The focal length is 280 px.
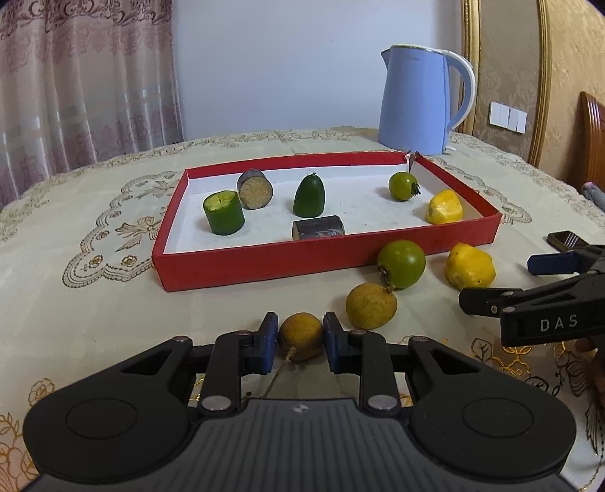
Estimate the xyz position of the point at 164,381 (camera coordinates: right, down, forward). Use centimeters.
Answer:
(-3.7, 3.5, 6.5)

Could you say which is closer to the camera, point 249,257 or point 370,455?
point 370,455

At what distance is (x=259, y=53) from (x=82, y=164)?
0.838 metres

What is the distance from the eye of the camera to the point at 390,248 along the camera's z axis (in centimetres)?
19.0

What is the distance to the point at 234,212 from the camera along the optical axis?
0.242m

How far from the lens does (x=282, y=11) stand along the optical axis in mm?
858

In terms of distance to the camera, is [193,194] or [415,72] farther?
[415,72]

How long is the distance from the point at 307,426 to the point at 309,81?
124.9 centimetres

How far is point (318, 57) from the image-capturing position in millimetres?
975

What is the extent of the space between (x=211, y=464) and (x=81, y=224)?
0.372 meters

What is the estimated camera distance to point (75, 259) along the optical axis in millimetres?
225

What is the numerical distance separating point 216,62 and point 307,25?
0.431 m

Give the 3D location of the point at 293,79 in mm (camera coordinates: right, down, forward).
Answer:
(-28, -732, 1046)

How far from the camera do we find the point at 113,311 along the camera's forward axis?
6.85 inches

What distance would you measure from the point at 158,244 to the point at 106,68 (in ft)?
3.348

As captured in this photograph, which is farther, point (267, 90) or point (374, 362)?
point (267, 90)

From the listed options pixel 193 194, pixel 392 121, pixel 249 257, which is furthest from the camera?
pixel 392 121

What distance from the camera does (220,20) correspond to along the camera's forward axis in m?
0.895

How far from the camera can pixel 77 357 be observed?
0.443ft

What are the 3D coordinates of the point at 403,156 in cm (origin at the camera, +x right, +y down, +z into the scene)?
(14.8, -13.6, 37.2)

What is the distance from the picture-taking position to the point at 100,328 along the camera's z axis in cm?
15.9

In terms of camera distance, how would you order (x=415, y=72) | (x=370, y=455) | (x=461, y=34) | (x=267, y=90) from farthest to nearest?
(x=267, y=90) > (x=461, y=34) > (x=415, y=72) > (x=370, y=455)

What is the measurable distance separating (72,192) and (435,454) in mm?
576
